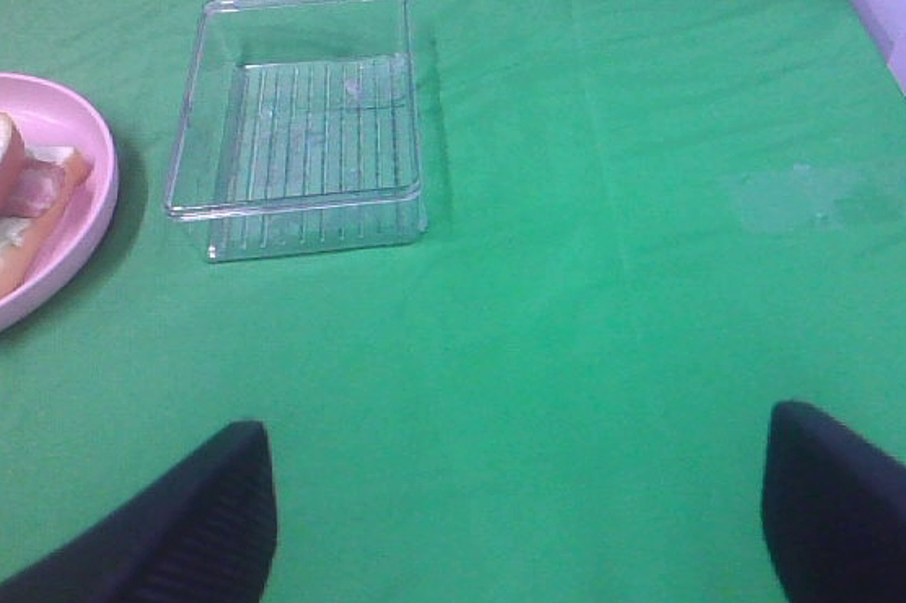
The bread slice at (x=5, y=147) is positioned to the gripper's left.
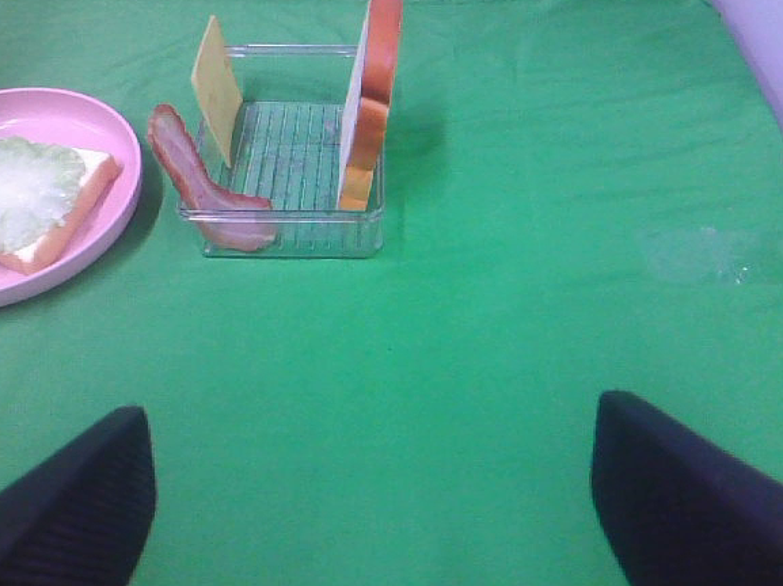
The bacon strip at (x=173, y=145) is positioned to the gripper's left.
